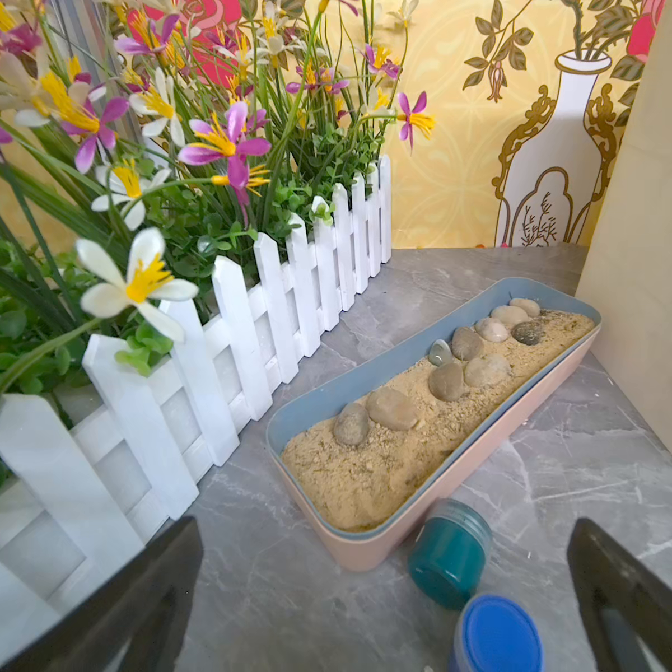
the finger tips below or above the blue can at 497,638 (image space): Above.
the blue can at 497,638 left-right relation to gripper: Right.
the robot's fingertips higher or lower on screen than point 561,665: Higher.
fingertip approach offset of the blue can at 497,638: 2 cm.
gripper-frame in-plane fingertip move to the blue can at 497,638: Right by 5 cm, down by 8 cm.
